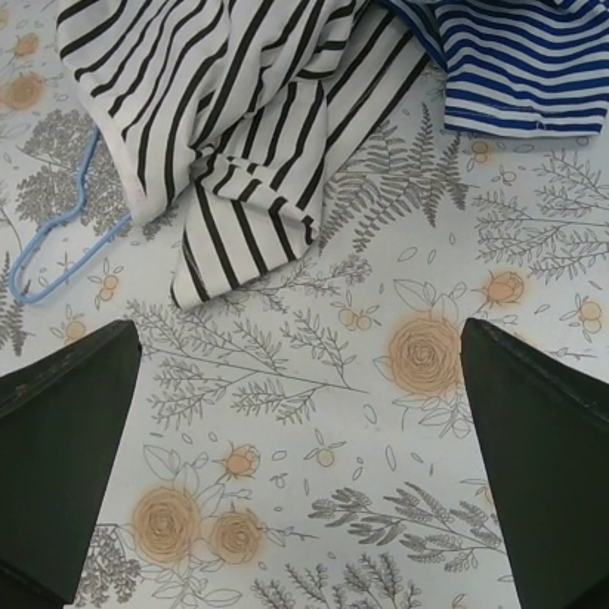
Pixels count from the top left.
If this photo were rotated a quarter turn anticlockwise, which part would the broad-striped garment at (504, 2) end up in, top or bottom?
top
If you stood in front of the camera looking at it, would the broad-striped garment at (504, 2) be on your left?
yes
